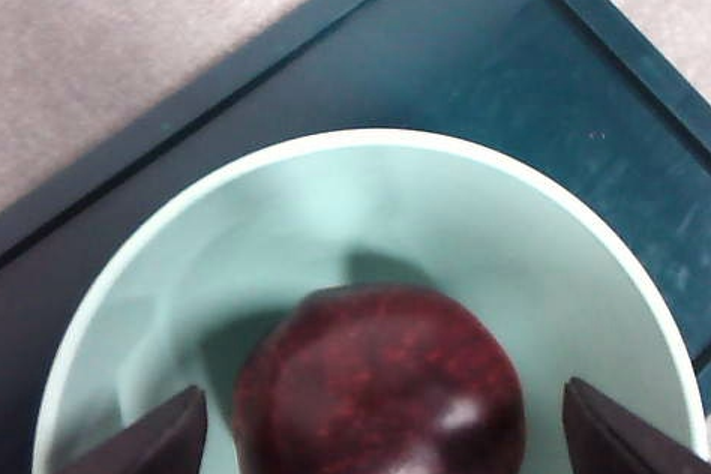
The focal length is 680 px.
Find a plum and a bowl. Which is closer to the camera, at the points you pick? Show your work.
Plum: pixel (380, 426), depth ≈ 11.9 cm
Bowl: pixel (603, 284), depth ≈ 14.3 cm
Comparison: 11.9 < 14.3
Closer to the camera: plum
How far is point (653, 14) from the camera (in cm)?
22.6
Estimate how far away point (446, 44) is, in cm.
21.1
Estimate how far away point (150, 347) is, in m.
0.143
